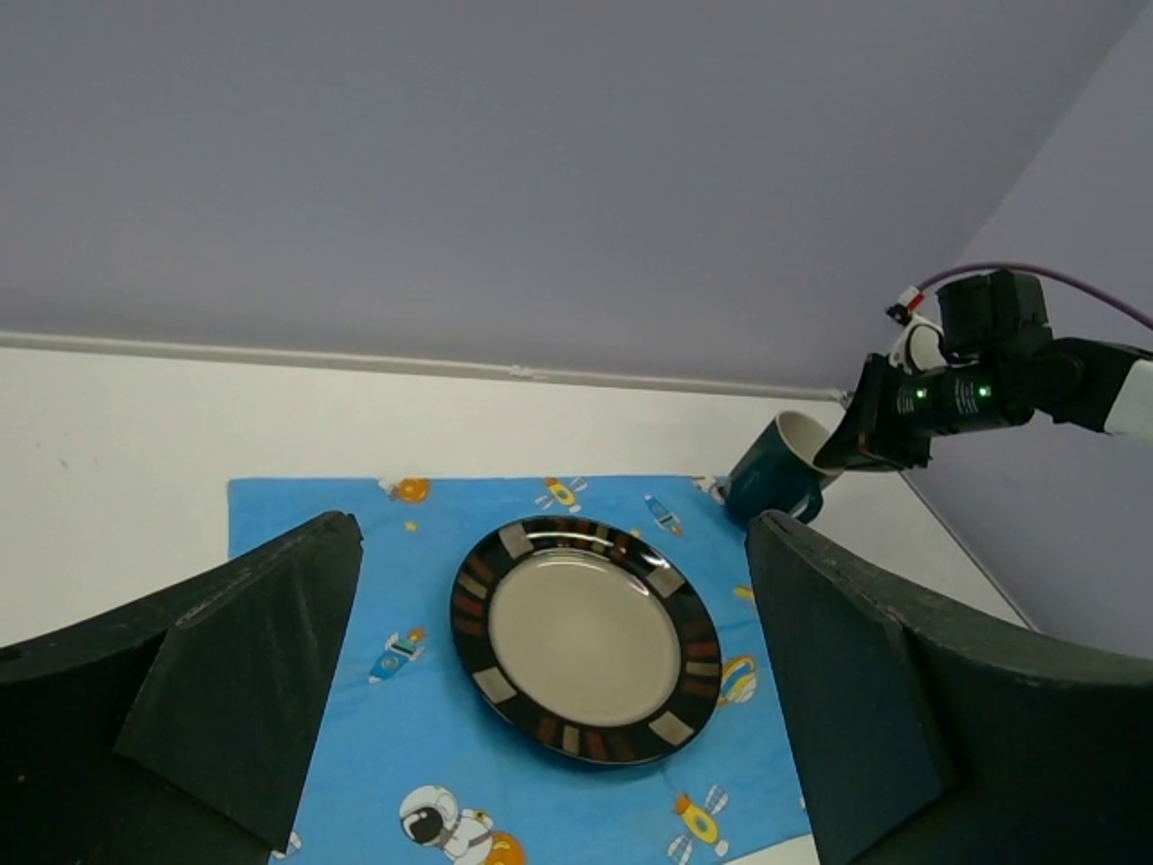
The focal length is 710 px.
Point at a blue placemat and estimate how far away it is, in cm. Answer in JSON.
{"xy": [409, 734], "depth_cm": 45.7}
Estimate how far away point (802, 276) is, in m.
0.866
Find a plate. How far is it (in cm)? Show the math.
Pixel: (582, 635)
Edges: (466, 558), (707, 719)
Size in the image = sqrt((707 - 466)^2 + (719 - 558)^2) = 290 px
Real size: about 21.8 cm
Depth = focal length * real size / size in the image = 710 * 21.8 / 290 = 53.4 cm
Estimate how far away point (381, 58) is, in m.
0.548
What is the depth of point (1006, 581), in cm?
85.4
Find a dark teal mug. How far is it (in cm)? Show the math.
Pixel: (775, 476)
Edges: (749, 450), (822, 506)
Size in the image = sqrt((822 - 749)^2 + (506 - 450)^2) = 92 px
Real size: about 9.0 cm
Depth = focal length * real size / size in the image = 710 * 9.0 / 92 = 69.5 cm
